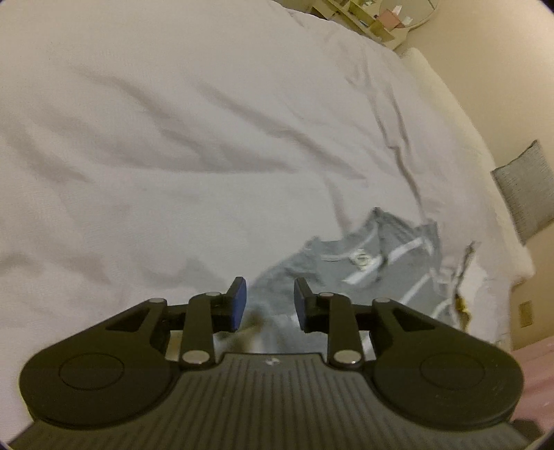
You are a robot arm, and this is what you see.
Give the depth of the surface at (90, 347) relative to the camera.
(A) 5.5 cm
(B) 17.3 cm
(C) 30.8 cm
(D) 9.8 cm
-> A
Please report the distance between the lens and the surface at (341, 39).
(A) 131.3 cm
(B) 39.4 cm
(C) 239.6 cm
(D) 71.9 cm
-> D
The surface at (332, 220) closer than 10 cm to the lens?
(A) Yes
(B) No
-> B
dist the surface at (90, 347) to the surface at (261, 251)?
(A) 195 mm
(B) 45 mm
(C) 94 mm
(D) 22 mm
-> A
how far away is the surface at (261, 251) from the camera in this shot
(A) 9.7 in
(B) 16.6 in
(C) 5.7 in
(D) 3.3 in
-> A
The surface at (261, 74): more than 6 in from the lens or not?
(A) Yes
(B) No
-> A
